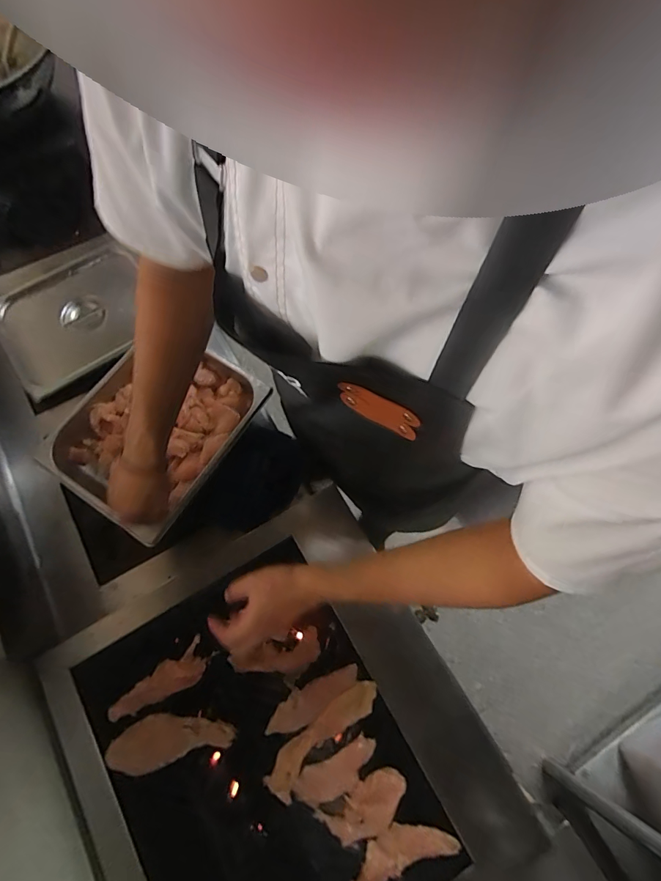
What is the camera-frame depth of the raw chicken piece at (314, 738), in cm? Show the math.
Opposite edges: (371, 681), (271, 792)
Physical span across the view ≈ 20.5 cm
Span in pixels = √((371 − 271)² + (792 − 681)²) = 149 px
Focal length ≈ 410 px
Depth = focal length × physical span / span in pixels = 410 × 20.5 / 149 = 56.4 cm
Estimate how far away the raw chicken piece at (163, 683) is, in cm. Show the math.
Opposite edges: (114, 722), (200, 656)
Physical span across the view ≈ 15.3 cm
Span in pixels = √((200 − 114)² + (722 − 656)²) = 108 px
Depth = focal length × physical span / span in pixels = 410 × 15.3 / 108 = 58.1 cm
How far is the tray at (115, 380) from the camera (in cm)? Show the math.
Opposite edges: (210, 352), (91, 507)
Physical span across the view ≈ 33.8 cm
Span in pixels = √((210 − 91)² + (507 − 352)²) = 195 px
Depth = focal length × physical span / span in pixels = 410 × 33.8 / 195 = 71.1 cm
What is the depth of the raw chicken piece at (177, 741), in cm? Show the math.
Opposite edges: (107, 767), (232, 726)
Physical span across the view ≈ 17.9 cm
Span in pixels = √((232 − 107)² + (767 − 726)²) = 132 px
Depth = focal length × physical span / span in pixels = 410 × 17.9 / 132 = 55.6 cm
